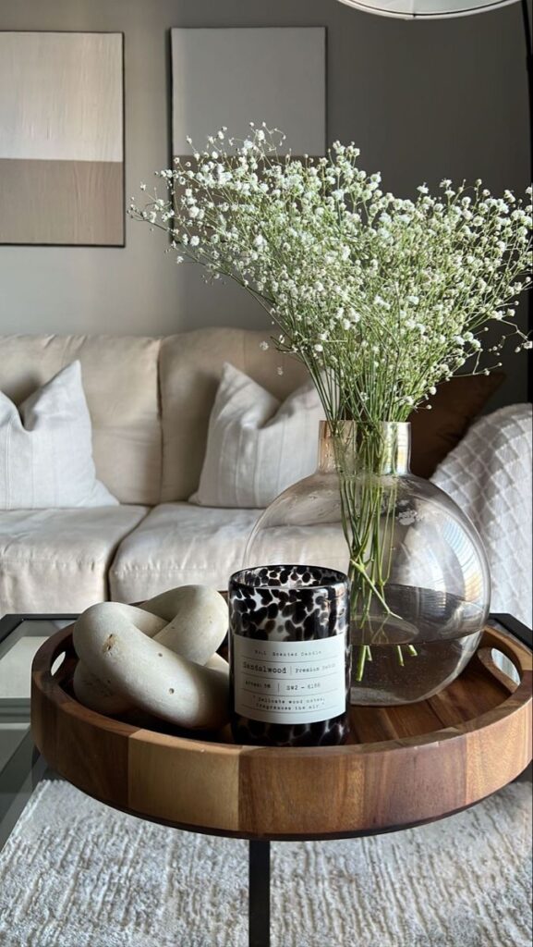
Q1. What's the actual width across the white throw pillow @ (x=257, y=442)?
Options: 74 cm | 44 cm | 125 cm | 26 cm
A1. 44 cm

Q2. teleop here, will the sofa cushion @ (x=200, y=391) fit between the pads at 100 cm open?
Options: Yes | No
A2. Yes

